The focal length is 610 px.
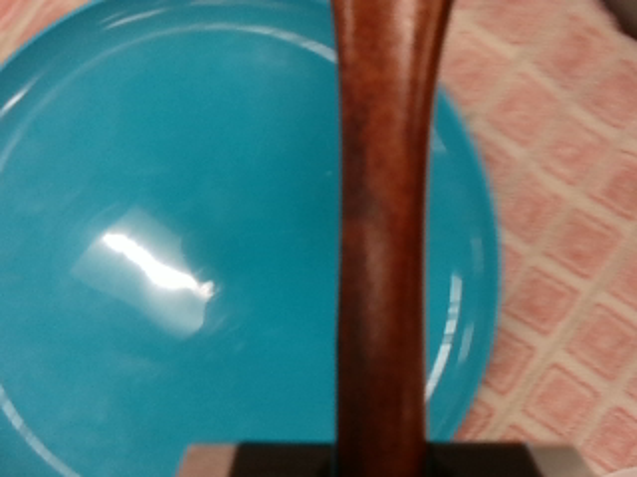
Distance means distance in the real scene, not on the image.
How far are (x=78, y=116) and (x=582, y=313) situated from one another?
0.547ft

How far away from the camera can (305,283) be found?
19.0 centimetres

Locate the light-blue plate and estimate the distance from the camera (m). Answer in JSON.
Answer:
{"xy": [160, 239], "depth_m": 0.191}

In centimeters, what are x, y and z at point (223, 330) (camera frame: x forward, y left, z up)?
(19.1, 3.3, -3.0)

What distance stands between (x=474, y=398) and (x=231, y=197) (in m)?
0.10

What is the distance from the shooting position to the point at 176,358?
7.56 inches

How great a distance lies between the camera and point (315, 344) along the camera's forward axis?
191 mm

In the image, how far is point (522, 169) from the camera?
192 millimetres

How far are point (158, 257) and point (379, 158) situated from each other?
12.6cm

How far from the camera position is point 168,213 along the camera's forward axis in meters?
0.19

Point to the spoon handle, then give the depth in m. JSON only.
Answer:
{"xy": [389, 219], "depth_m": 0.082}

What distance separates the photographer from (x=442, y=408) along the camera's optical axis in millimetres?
187

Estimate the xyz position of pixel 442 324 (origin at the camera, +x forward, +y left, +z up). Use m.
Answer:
(0.189, -0.035, -0.027)

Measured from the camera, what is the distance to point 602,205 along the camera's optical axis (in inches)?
7.52

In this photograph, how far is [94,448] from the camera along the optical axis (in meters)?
0.19

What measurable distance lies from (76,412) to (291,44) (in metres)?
0.13
